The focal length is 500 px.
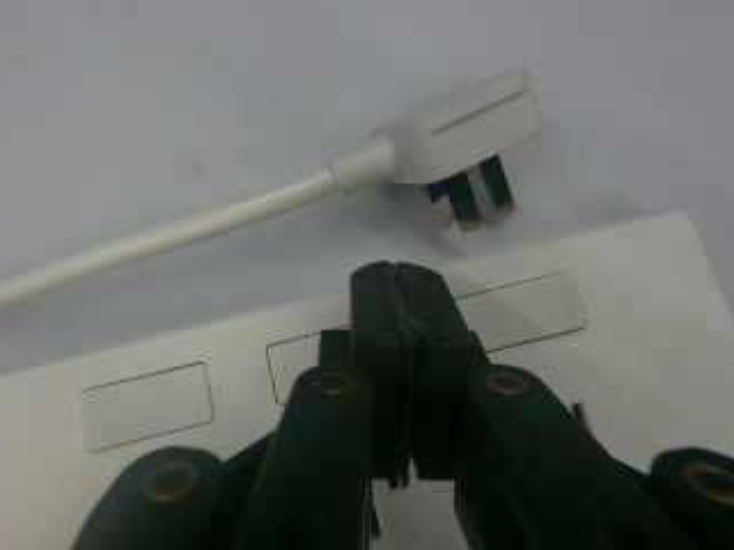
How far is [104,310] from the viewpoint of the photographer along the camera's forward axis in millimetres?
141

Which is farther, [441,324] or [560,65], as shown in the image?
[560,65]

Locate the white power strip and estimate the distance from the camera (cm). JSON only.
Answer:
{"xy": [595, 344], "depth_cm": 11.5}

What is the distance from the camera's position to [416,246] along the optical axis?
0.480 ft

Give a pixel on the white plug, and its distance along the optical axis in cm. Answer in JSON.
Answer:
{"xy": [459, 143], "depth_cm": 11.6}

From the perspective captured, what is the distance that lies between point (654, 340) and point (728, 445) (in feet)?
0.086

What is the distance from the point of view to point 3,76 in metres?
0.157

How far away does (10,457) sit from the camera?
108 millimetres

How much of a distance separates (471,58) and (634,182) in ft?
0.206

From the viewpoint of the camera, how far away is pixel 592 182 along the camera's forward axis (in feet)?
0.495

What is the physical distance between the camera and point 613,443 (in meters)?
0.110

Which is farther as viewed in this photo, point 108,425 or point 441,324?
point 108,425

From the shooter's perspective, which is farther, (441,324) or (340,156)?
(340,156)

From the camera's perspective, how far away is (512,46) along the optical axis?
6.32 inches

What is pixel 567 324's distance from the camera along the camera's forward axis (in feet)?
0.378

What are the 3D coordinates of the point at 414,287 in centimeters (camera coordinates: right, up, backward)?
(0.8, -0.2, -9.0)

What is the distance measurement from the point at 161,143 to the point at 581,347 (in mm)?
132

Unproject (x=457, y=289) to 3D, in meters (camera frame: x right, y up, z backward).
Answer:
(0.021, -0.003, -0.117)

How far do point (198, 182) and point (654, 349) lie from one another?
0.130m
